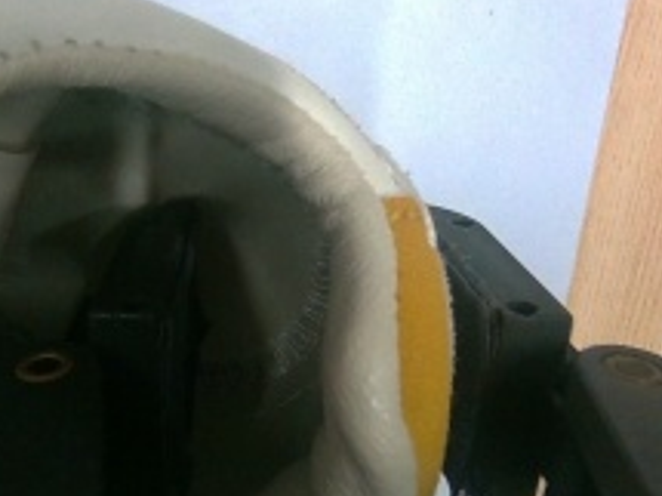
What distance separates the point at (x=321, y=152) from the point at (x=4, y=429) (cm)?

3.9 cm

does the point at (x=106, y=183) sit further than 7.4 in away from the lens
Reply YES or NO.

NO

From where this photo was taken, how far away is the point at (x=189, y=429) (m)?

0.079 m

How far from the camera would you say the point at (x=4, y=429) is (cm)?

5.9 cm

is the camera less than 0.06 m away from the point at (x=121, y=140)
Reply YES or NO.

NO

